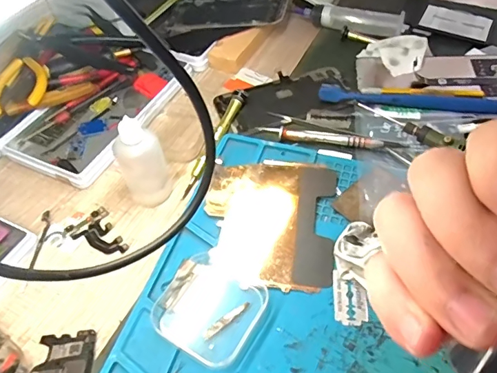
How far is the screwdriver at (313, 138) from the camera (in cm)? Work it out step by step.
Edges: (257, 130), (385, 145)
Physical size across the line of sight: about 11.7 cm
Size in pixels = sqrt((385 - 257)^2 + (145 - 130)^2) = 129 px
Focal length: about 450 px
Depth = focal length * physical size / size in pixels = 450 * 11.7 / 129 = 40.8 cm
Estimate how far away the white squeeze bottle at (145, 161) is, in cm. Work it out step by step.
Edges: (123, 117), (161, 204)
Physical size across the line of sight: about 7.4 cm
Size in pixels = sqrt((161 - 123)^2 + (204 - 117)^2) = 95 px
Depth = focal length * physical size / size in pixels = 450 * 7.4 / 95 = 35.1 cm
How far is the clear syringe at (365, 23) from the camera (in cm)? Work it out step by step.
Edges: (309, 16), (409, 27)
Physical size across the line of sight: about 11.6 cm
Size in pixels = sqrt((409 - 309)^2 + (27 - 16)^2) = 101 px
Depth = focal length * physical size / size in pixels = 450 * 11.6 / 101 = 51.7 cm
